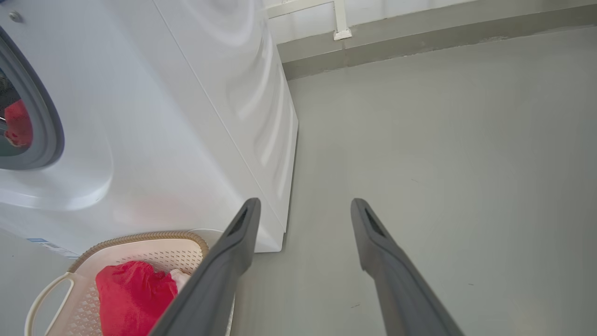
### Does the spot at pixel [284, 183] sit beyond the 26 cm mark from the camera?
yes

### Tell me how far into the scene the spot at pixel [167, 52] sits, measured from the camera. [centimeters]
19.2

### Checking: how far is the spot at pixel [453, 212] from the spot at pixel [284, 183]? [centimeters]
31.7

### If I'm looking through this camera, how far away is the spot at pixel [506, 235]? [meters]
0.353

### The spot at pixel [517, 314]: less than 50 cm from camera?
yes

